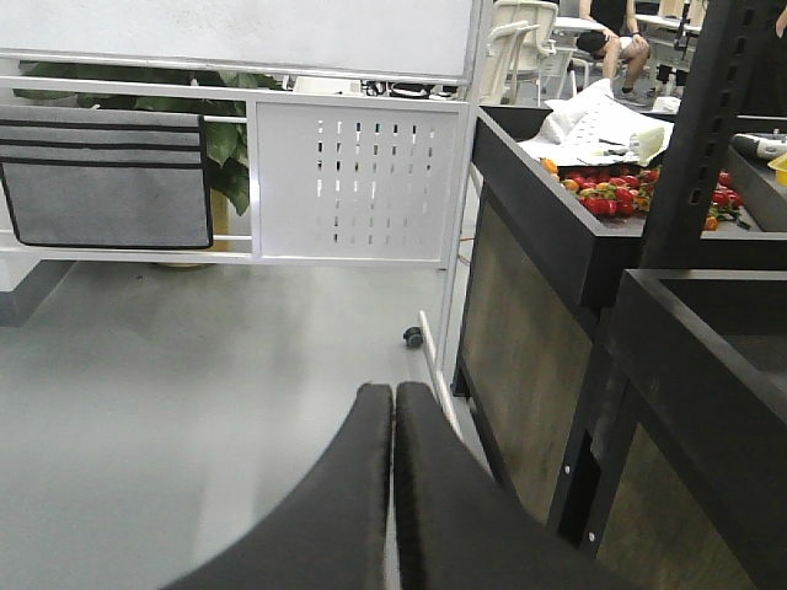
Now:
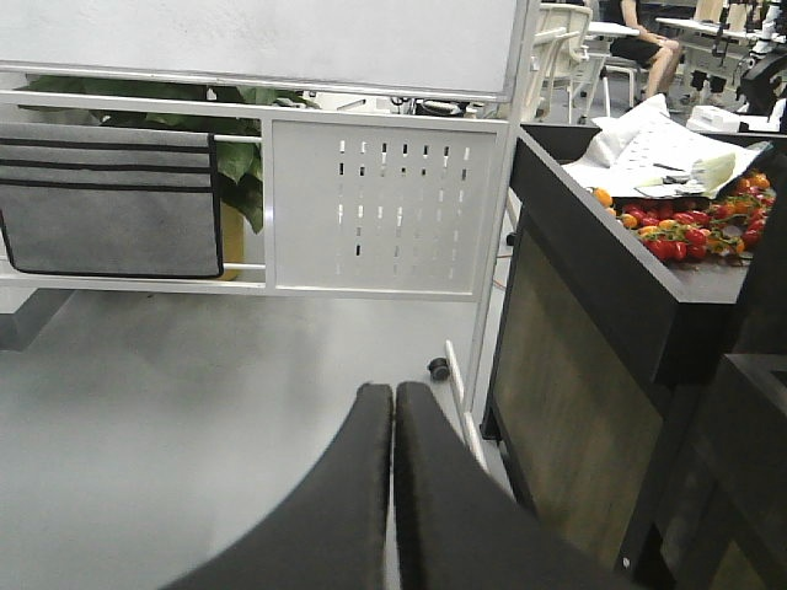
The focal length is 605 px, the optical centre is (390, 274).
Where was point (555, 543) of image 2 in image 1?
on the gripper
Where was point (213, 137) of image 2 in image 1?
[203, 117]
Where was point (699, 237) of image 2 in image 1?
[627, 196]
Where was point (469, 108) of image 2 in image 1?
[434, 91]
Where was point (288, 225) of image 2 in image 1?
[272, 199]
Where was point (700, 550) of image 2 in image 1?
[616, 437]
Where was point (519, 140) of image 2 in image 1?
[479, 119]
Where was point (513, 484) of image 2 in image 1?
[480, 435]
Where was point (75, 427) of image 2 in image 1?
[75, 392]
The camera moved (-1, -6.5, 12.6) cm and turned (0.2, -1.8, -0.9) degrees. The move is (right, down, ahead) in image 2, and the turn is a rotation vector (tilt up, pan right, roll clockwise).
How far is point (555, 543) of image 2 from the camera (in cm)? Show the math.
Same point in image 1: it moves with the camera, so can't triangulate
Depth by eye ≈ 6.7 cm
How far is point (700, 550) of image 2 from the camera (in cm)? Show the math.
Same point in image 1: (616, 437)
Lens distortion: small
Without the rotation = (616, 437) rotated by (-0.2, 1.8, 0.9) degrees = (635, 445)
Shift in y = 445 − 550 = -105 px
Pixels from centre = 445 − 274 = 171 px
Depth = (focal length × move down − pixels from centre × move ahead) ÷ shift = (605 × (-6.5) − 171 × 12.6) ÷ (-105) = (-3932.5 − 2154.6) ÷ (-105) = -6087.1 ÷ (-105) = 58.0 cm
